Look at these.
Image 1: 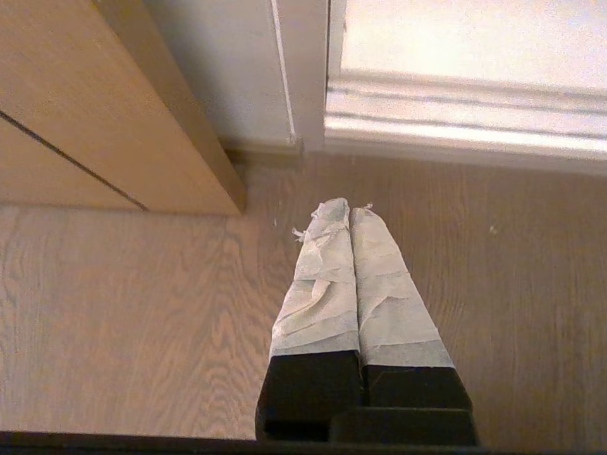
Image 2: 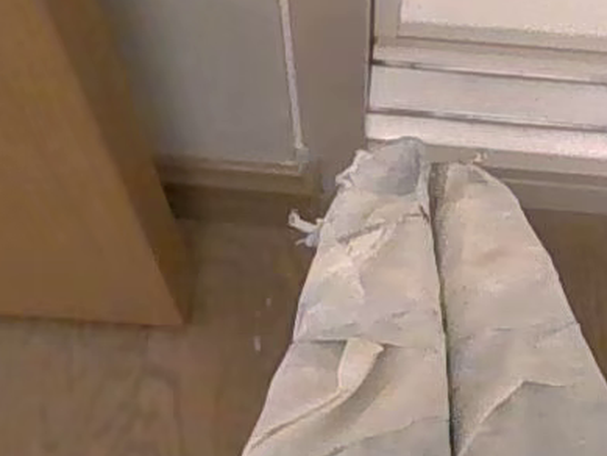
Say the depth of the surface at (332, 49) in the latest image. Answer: It's roughly 0.636 m from the lens.
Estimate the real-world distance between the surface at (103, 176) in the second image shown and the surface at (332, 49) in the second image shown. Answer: I get 0.179 m.
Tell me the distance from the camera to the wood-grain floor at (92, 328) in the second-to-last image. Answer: It's 0.665 m away.
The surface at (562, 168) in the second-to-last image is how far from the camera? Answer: Somewhere near 0.694 m.
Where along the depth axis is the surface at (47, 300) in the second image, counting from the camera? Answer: The camera is 0.727 m from the surface at (47, 300) in the second image.
